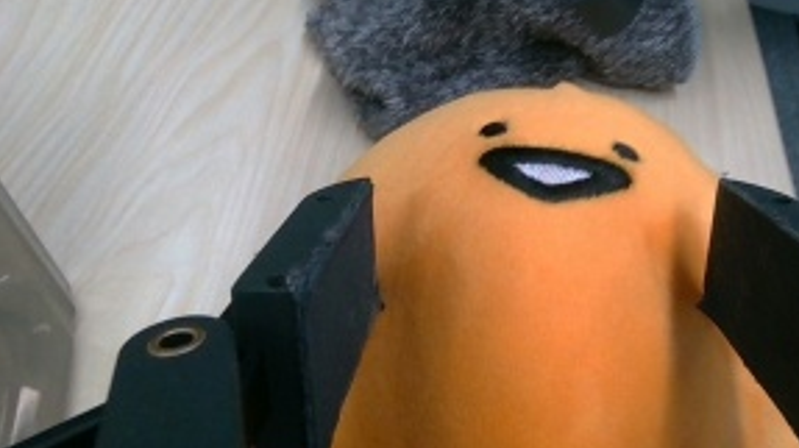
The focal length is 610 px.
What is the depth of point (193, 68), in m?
0.27
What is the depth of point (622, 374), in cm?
8.4
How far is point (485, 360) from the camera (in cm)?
7.7
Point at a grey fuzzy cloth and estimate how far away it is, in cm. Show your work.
Pixel: (499, 20)
Endpoints: (307, 30), (697, 19)
Size in the image = √((697 − 307)² + (30 − 19)²) = 390 px
Physical size ≈ 17.6 cm
Depth = focal length × physical size / size in the image = 610 × 17.6 / 390 = 27.5 cm
